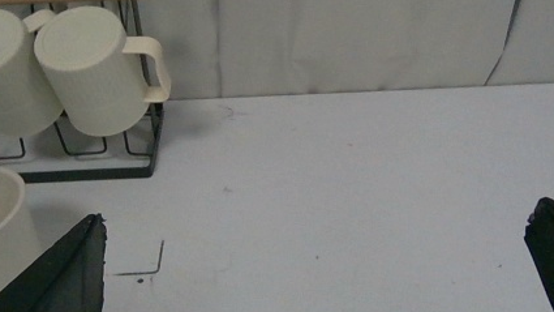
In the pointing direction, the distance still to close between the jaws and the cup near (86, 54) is 31 cm.
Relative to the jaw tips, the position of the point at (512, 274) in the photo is lower.
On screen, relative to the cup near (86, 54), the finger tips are lower.
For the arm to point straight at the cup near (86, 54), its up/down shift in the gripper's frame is 11 cm down.
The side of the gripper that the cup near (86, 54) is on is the left.
